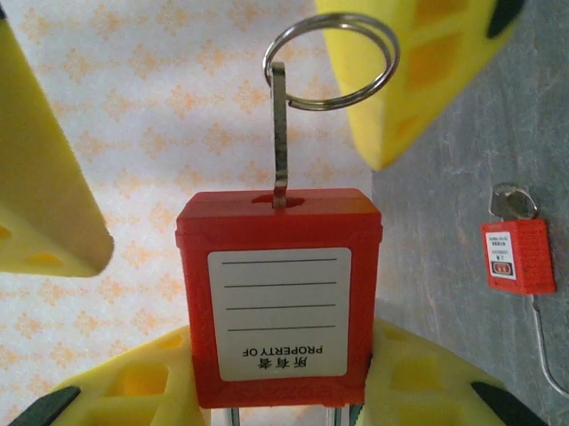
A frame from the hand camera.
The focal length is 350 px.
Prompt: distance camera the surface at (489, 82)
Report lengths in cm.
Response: 26.3 cm

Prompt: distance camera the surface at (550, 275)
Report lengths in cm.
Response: 20.8 cm

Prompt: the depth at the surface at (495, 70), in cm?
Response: 25.5 cm

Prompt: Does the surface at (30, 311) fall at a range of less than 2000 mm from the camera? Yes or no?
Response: yes

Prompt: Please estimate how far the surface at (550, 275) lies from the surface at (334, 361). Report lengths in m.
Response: 0.204 m

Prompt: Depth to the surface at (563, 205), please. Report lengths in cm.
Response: 20.0 cm

